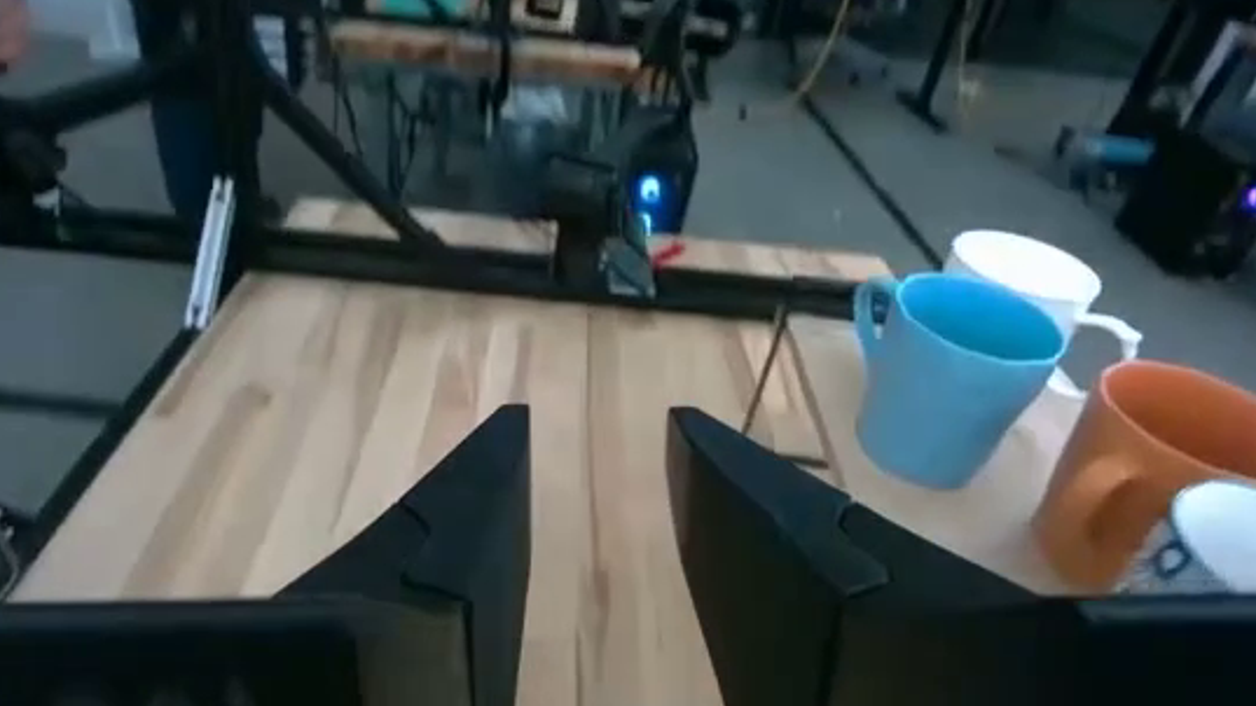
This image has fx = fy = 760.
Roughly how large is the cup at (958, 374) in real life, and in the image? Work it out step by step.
Real span ≈ 11.9 cm
Endpoints: (958, 277), (958, 487)
Apparent span = 487 - 277 = 210 px
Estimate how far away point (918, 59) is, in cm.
475.6
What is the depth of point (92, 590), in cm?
48.1
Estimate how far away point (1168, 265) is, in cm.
299.2
